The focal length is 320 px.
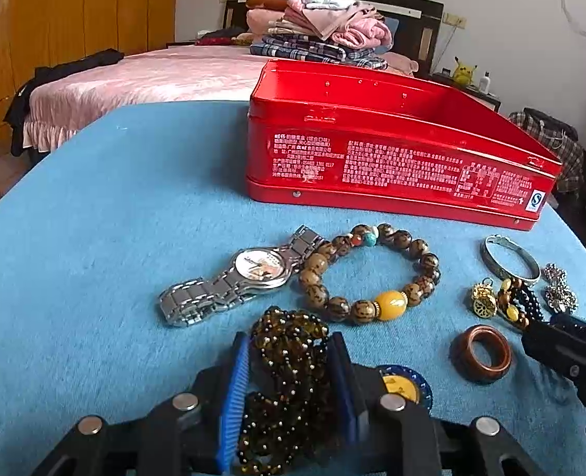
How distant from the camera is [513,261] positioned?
187 mm

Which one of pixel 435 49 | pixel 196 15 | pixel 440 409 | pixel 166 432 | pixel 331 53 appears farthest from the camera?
pixel 196 15

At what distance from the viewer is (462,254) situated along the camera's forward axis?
0.186m

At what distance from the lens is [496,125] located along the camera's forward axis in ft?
0.911

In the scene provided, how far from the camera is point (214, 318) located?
13.3 cm

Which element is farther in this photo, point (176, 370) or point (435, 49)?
point (435, 49)

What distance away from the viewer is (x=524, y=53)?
59.70 inches

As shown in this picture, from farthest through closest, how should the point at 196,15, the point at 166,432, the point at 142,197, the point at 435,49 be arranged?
the point at 196,15 > the point at 435,49 > the point at 142,197 > the point at 166,432

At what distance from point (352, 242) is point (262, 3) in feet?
6.548

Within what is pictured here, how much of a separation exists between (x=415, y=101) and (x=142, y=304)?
1.289 feet

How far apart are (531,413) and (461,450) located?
8.4 centimetres

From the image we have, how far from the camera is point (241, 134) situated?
31.1 cm

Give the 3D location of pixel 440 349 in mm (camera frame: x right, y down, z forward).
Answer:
(67, 49, 128)

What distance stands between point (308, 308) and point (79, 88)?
1168mm

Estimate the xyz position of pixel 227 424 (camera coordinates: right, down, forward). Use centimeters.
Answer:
(-1.6, 4.5, 6.8)

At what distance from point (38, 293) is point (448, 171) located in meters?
0.257

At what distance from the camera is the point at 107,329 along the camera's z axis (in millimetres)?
120

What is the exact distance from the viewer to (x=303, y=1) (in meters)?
1.158

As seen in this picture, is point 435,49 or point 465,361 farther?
point 435,49

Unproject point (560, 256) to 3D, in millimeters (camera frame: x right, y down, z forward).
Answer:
(227, 9, 201)

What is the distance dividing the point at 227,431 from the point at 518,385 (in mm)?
132

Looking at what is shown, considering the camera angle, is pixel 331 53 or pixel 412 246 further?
pixel 331 53

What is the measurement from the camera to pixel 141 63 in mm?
1228
